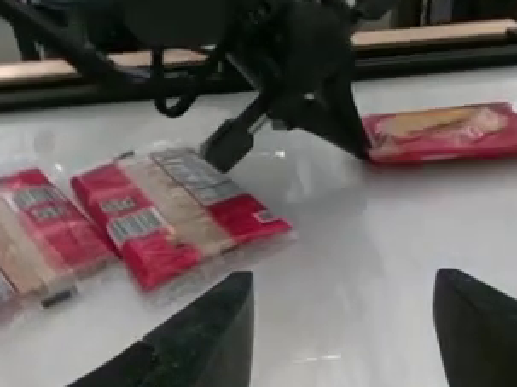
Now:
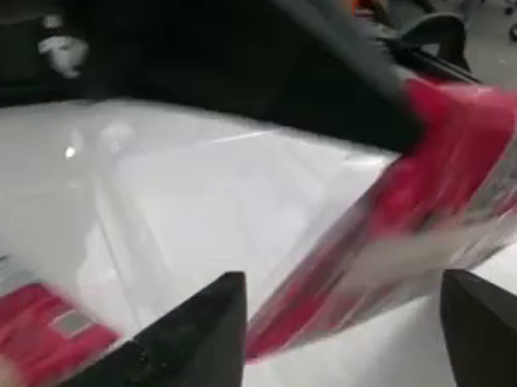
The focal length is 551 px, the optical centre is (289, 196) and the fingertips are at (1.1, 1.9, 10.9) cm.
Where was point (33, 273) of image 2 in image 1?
[243, 189]
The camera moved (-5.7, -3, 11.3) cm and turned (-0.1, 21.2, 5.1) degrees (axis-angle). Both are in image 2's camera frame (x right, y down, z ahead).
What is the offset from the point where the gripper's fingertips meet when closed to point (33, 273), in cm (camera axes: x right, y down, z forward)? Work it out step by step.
Match in image 1: (243, 189)
Lens distortion: small
Without the rotation = (243, 189) rotated by (0.1, -21.2, -5.1) degrees = (20, 202)
Shift in y = 202 - 273 = -71 px
Pixels from centre = 202 - 196 = 6 px
Depth = (focal length * move down - pixels from centre * move ahead) / shift = (551 * (-3) - 6 * 11.3) / (-71) = (-1653 - 67.8) / (-71) = -1720.8 / (-71) = 24.2 cm
Right of the camera = (x - centre x) * depth / focal length = (33 - 289) * 24.2 / 551 = -11.2 cm
Down from the camera = (y - centre y) * depth / focal length = (273 - 196) * 24.2 / 551 = 3.4 cm
From the fingertips = (right, down, depth) - fingertips = (-11.2, 3.4, 24.2) - (1.1, 1.9, 10.9) = (-12.3, 1.5, 13.3) cm
Is that point where the fingertips would close? no
